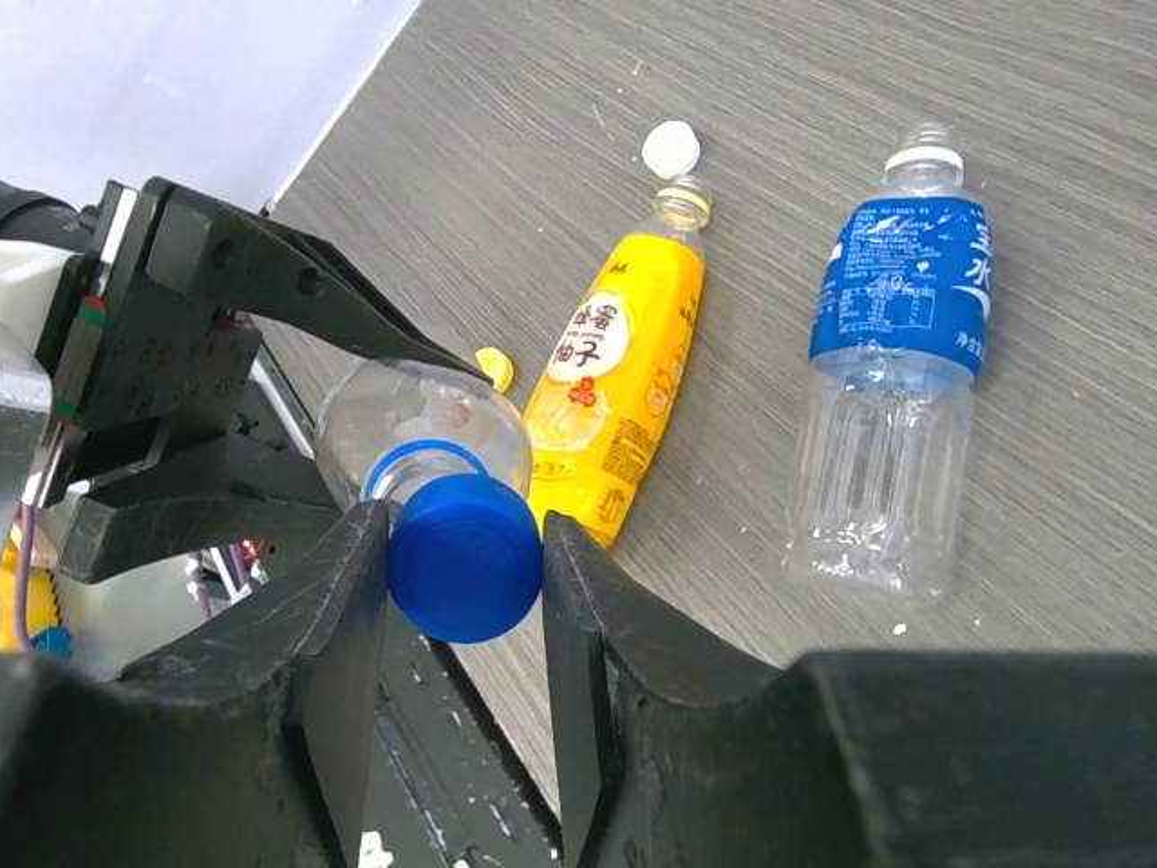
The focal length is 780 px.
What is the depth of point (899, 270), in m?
0.316
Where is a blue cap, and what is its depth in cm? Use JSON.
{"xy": [467, 565], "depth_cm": 14.0}
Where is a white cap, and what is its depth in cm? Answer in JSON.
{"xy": [669, 152], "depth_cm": 45.0}
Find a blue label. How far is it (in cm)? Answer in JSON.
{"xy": [904, 299], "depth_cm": 31.3}
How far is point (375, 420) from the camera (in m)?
0.204
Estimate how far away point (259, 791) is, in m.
0.065
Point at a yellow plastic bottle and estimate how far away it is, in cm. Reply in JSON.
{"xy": [606, 393], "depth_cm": 38.7}
